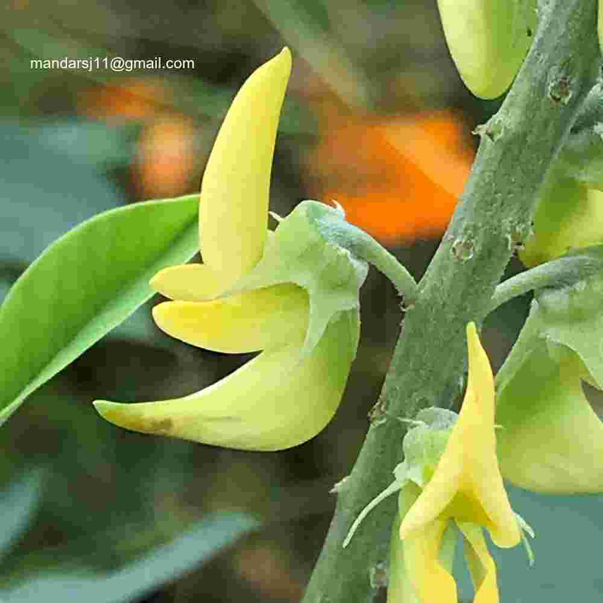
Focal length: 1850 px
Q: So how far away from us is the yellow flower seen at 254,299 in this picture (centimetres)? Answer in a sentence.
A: Relative to the camera, the yellow flower seen at 254,299 sits at a depth of 12.6 centimeters.
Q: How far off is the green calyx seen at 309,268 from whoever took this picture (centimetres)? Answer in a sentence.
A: Looking through the camera, the green calyx seen at 309,268 is about 12.4 centimeters away.
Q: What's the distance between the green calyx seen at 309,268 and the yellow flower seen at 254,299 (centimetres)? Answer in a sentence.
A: The actual distance between the green calyx seen at 309,268 and the yellow flower seen at 254,299 is close to 0.4 centimeters.
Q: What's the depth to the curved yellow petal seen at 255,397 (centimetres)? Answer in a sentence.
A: The estimated depth of the curved yellow petal seen at 255,397 from the camera is 12.5 centimeters.
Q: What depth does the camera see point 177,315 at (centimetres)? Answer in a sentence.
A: From the lens, point 177,315 is about 12.5 centimeters away.
